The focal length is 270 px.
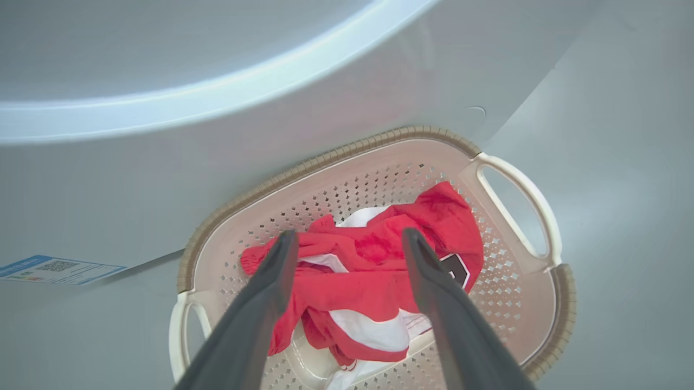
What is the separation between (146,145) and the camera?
0.13 metres

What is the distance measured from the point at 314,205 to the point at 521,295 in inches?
6.95

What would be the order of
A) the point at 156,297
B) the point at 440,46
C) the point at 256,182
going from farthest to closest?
1. the point at 156,297
2. the point at 256,182
3. the point at 440,46

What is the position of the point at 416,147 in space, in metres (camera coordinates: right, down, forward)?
(0.056, -0.035, 0.213)

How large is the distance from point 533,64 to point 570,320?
0.19 m

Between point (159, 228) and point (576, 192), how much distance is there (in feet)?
1.55

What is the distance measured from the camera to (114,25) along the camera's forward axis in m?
0.09

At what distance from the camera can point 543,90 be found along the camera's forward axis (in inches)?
16.29

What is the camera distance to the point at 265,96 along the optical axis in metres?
0.13

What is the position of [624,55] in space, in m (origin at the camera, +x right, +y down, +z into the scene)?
(0.508, -0.249, 0.456)

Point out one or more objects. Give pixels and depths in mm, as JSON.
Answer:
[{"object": "blue label", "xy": [55, 268], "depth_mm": 203}, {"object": "clothes", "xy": [379, 255], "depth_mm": 236}]

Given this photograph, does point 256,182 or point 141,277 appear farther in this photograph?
point 141,277

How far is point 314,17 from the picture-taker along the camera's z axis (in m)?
0.12

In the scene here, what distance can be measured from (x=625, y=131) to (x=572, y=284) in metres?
0.39

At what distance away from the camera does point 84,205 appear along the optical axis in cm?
14.9

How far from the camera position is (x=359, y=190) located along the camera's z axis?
24.5cm

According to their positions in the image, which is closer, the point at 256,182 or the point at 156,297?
the point at 256,182

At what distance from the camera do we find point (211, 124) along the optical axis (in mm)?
132
